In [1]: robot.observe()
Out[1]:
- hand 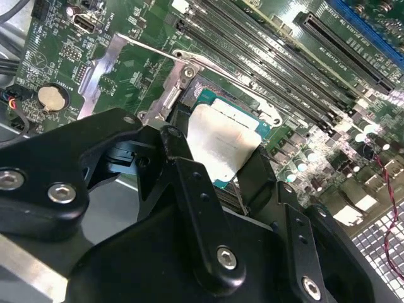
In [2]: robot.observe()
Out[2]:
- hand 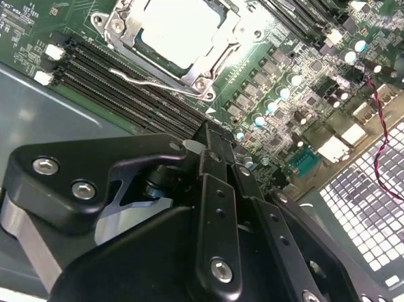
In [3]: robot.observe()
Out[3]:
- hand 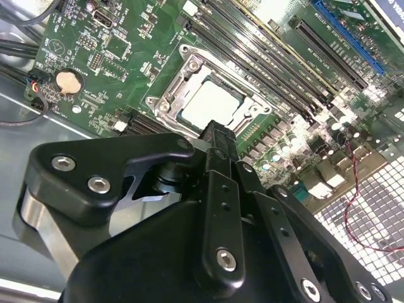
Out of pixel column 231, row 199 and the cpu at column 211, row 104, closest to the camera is pixel column 231, row 199.
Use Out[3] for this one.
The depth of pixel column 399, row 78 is 20.4 cm.
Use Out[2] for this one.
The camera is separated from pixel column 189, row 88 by 20.8 cm.
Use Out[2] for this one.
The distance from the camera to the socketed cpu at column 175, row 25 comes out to 17.9 cm.
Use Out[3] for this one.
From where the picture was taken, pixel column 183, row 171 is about 11.2 cm away.
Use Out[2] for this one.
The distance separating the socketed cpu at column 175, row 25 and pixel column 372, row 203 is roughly 18.2 cm.
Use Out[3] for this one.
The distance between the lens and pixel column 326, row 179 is 26.5 cm.
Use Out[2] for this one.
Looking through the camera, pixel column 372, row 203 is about 19.0 cm away.
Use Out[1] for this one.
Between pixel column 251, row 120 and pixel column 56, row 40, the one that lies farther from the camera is pixel column 56, row 40.
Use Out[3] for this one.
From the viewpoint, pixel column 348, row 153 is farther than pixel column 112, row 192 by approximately 18.8 cm.
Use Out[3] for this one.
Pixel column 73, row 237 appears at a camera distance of 6.6 cm.
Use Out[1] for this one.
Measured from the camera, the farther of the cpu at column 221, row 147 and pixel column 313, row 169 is pixel column 313, row 169.
